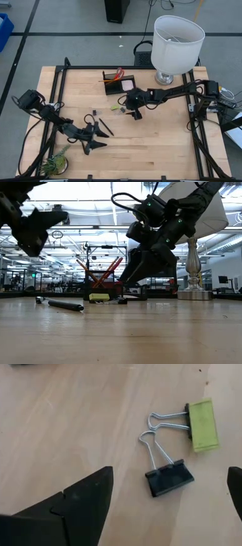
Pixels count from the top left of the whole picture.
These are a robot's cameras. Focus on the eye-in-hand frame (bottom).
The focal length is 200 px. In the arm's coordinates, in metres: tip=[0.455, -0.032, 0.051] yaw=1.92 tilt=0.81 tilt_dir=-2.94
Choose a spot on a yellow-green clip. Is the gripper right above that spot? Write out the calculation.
Yellow-green clip: at (204, 424)
Where the gripper would land: (156, 490)
Gap right in the image ≈ 0.039 m
Gap up in the image ≈ 0.054 m
Image right, in the arm's axes = (cos(yaw), sin(yaw)) = (cos(1.92), sin(1.92)) = (-0.342, 0.940)
Image up, in the arm's axes = (-sin(yaw), cos(yaw)) = (-0.940, -0.342)
Move = gap right × image right + gap up × image up = 0.039 × (-0.342, 0.940) + 0.054 × (-0.940, -0.342) = (-0.064, 0.018) m
Target = tip + move = (0.455, -0.032) + (-0.064, 0.018) = (0.391, -0.014) m
Distance to move = √((-0.064)² + 0.018²) = 0.066 m
Lined up (within 0.02 m)? 0.066 ≥ 0.02, so no
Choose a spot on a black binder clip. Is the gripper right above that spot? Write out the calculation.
Black binder clip: at (168, 478)
Where the gripper would land: (156, 490)
Gap right in the image ≈ 0.010 m
Gap up in the image ≈ 0.009 m
Image right, in the arm's axes = (cos(yaw), sin(yaw)) = (cos(1.92), sin(1.92)) = (-0.342, 0.940)
Image up, in the arm's axes = (-sin(yaw), cos(yaw)) = (-0.940, -0.342)
Move = gap right × image right + gap up × image up = 0.010 × (-0.342, 0.940) + 0.009 × (-0.940, -0.342) = (-0.012, 0.006) m
Target = tip + move = (0.455, -0.032) + (-0.012, 0.006) = (0.443, -0.026) m
Distance to move = √((-0.012)² + 0.006²) = 0.013 m
Lined up (within 0.02 m)? 0.013 < 0.02, so yes
